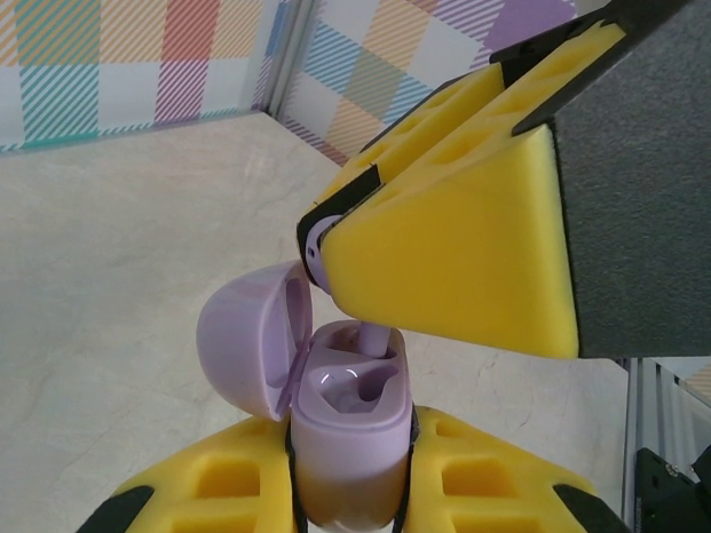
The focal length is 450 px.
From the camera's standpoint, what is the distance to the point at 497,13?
0.621 m

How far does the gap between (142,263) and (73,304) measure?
77 mm

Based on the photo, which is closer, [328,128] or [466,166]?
[466,166]

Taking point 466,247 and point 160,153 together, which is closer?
point 466,247

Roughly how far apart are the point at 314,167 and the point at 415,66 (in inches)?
8.78

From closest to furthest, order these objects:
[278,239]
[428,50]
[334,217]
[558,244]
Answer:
[558,244]
[334,217]
[278,239]
[428,50]

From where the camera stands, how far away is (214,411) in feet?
1.150

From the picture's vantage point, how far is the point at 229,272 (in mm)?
469

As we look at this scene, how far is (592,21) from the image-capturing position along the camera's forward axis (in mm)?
86

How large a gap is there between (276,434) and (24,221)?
0.452 m

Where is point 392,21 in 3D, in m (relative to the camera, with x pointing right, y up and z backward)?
(0.057, 0.381, -0.696)

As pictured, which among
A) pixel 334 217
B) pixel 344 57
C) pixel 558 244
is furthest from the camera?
pixel 344 57

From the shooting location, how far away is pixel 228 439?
7.3 cm

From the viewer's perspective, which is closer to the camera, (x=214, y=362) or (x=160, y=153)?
(x=214, y=362)

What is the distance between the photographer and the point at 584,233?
6.1 centimetres

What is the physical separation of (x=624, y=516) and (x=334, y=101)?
712 mm

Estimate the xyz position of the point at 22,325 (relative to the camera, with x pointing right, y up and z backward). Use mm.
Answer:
(-257, -45, -339)

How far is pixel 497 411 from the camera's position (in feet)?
1.559

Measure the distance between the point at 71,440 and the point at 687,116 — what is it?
0.359 m

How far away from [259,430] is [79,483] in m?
0.280

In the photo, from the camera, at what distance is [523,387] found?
521mm

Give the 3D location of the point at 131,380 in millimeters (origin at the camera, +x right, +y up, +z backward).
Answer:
(-173, -88, -342)

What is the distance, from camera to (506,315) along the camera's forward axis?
6.7 centimetres
